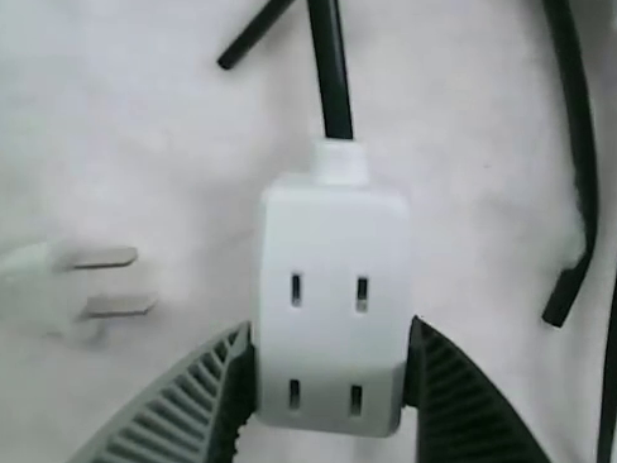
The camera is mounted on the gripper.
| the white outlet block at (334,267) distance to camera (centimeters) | 10 |
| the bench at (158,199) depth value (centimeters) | 13 |
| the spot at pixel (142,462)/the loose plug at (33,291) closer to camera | spot at pixel (142,462) |
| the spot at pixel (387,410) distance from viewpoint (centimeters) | 10 |
